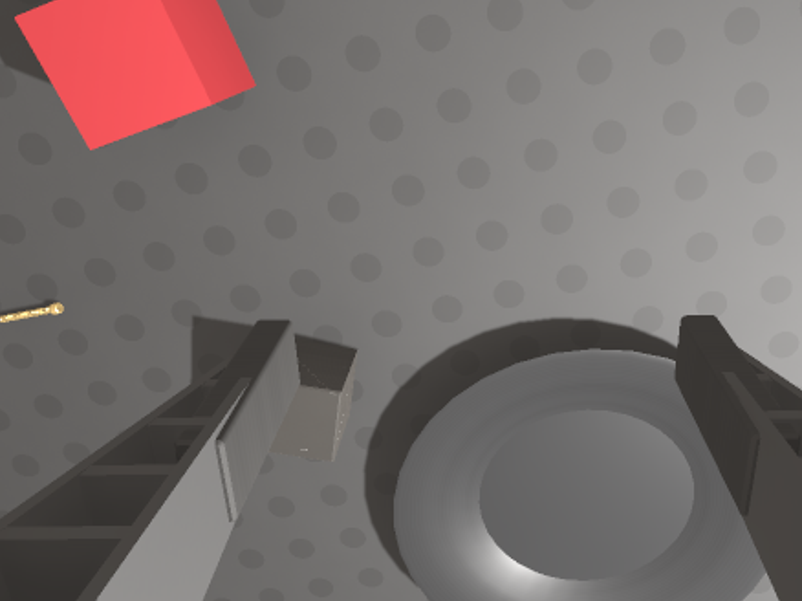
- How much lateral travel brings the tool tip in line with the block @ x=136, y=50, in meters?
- 0.110m to the left
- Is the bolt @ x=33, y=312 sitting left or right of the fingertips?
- left
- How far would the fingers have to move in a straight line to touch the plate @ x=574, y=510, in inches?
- roughly 9.4in
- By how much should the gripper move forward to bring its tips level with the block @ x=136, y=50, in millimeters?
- roughly 117mm
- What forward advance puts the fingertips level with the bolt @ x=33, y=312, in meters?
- roughly 0.159m
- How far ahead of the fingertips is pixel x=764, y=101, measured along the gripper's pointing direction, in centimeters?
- roughly 15.7cm
